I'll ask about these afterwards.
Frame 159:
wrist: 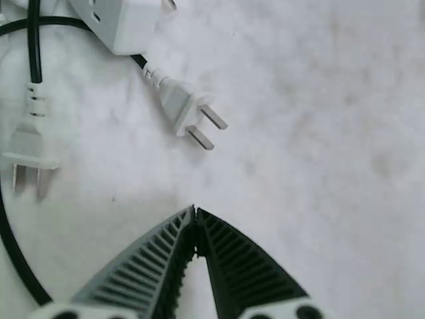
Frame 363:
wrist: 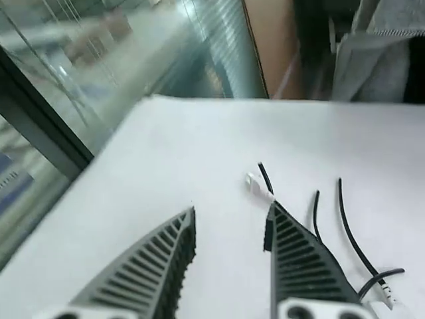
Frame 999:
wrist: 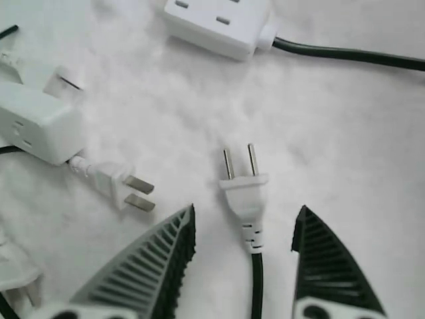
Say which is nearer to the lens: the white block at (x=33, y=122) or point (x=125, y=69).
The white block at (x=33, y=122).

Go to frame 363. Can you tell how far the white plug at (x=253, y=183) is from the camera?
37.1 centimeters.

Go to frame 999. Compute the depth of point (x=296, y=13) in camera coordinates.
14.9 centimeters.

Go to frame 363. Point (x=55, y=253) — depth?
39.6 centimeters.

